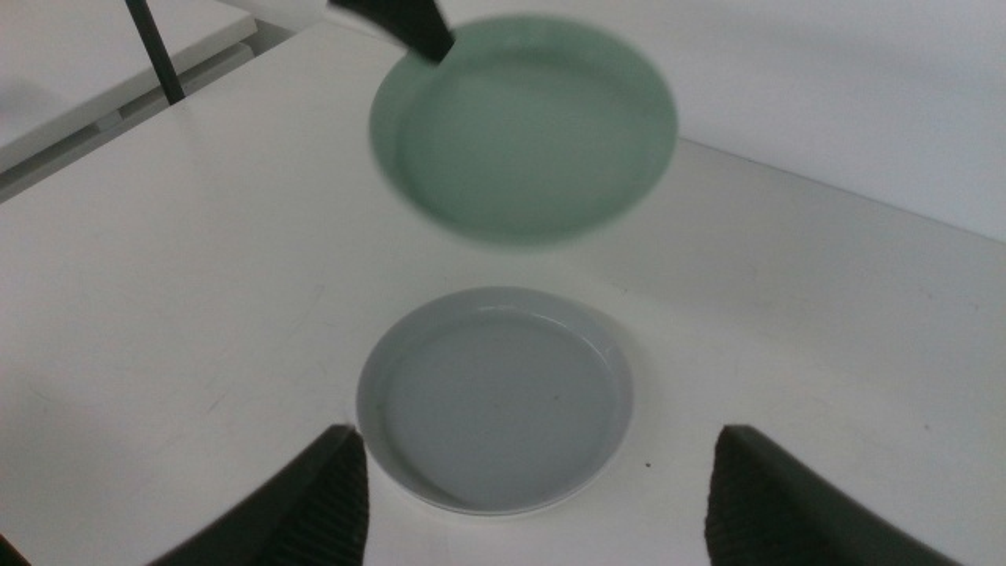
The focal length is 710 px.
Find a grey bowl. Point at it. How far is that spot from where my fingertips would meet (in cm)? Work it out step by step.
Where the fingertips would meet: pixel (543, 472), depth ≈ 11.9 cm
Grey bowl: pixel (495, 392), depth ≈ 49.1 cm
Forward = object depth - fingertip depth = 49.1 - 11.9 = 37.2 cm
Right of the fingertips ≈ -1.2 cm
Down from the fingertips ≈ 4.4 cm
Total distance = sqrt(forward^2 + right^2 + down^2) = sqrt(37.2^2 + (-1.2)^2 + 4.4^2) = 37.5 cm
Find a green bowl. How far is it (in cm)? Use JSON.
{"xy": [527, 128], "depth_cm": 42.8}
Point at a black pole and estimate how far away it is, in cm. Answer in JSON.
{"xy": [154, 46], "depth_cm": 73.2}
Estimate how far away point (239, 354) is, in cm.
53.1
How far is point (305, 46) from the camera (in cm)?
84.6
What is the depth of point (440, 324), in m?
0.531
